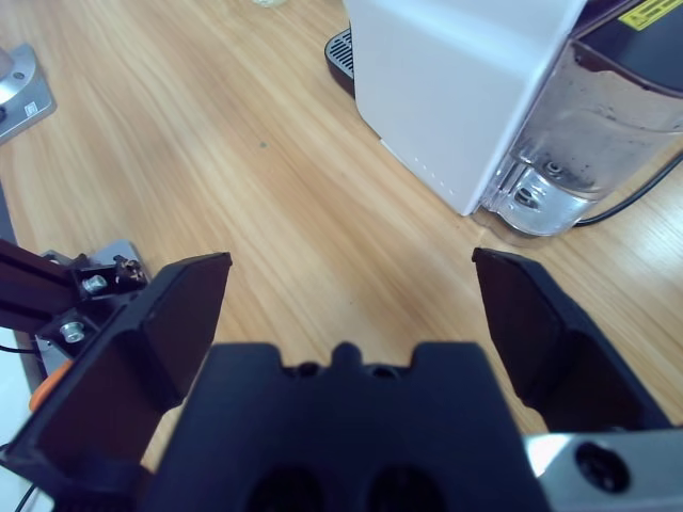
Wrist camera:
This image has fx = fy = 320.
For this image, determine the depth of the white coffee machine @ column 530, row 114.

18.9 centimetres

